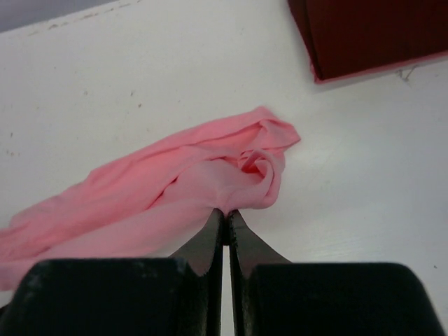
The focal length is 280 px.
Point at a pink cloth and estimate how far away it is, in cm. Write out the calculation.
Location: (222, 164)
Edge pixels: (127, 156), (162, 245)
Apparent span = sqrt((162 - 127)**2 + (245 - 156)**2) = 96 px
Actual span ~ 15.3 cm
Depth = focal length * actual span / apparent span = 280 * 15.3 / 96 = 44.6 cm
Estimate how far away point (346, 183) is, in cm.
42.9
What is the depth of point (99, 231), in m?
0.425
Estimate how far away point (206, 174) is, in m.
0.418
